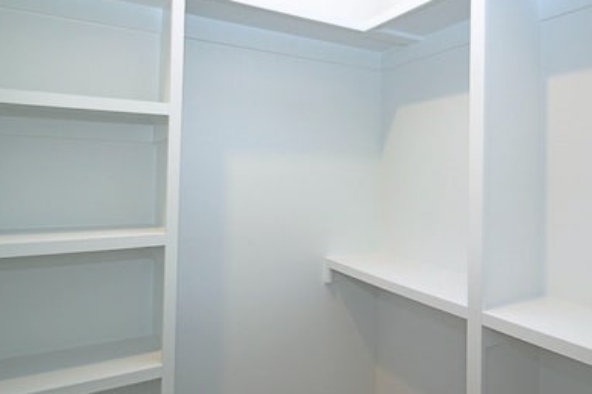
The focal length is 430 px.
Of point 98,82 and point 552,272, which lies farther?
point 98,82

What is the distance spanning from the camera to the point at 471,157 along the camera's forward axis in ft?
3.69

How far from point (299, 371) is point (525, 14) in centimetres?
162

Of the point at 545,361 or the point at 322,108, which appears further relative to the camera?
the point at 322,108

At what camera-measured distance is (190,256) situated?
169cm

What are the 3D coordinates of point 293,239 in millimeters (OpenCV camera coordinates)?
(6, 176, 1850)

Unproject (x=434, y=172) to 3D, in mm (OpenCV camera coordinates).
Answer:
(571, -102, 1660)

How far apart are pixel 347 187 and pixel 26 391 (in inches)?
49.0

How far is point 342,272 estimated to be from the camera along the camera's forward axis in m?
1.78

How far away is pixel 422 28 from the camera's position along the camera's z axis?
1558 mm

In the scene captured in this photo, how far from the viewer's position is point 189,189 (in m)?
1.68

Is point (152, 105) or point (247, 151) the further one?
point (247, 151)

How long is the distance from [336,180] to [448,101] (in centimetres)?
60

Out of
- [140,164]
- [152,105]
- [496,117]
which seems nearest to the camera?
[496,117]

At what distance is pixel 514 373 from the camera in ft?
3.91

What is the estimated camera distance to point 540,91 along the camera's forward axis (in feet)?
3.96

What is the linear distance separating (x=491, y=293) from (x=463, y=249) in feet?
1.40

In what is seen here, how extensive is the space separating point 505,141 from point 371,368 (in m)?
1.35

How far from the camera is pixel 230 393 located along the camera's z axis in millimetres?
1790

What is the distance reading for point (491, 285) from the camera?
3.67 feet

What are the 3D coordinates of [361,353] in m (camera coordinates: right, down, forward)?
(0.32, 0.72, 2.01)

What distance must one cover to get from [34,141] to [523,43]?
1.55 metres

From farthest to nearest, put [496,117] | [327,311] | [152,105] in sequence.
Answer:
[327,311], [152,105], [496,117]
